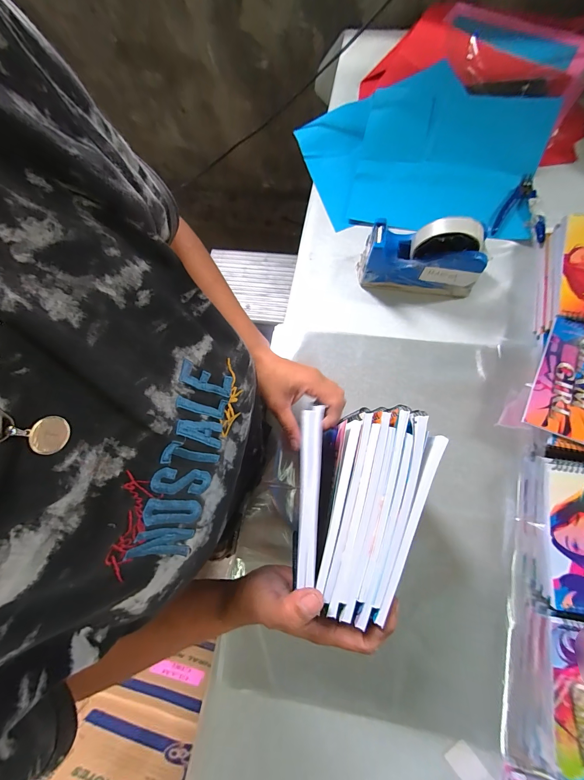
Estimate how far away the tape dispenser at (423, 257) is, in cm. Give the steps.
Edges: (360, 257), (487, 257)
Physical size ≈ 17.5 cm
Size in the image = 487 - 360 = 127 px
Focal length ≈ 310 px
Depth = focal length × physical size / size in the image = 310 × 17.5 / 127 = 42.7 cm
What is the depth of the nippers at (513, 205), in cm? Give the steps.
Edges: (527, 177), (527, 239)
Physical size ≈ 9.5 cm
Size in the image = 239 - 177 = 62 px
Depth = focal length × physical size / size in the image = 310 × 9.5 / 62 = 47.5 cm
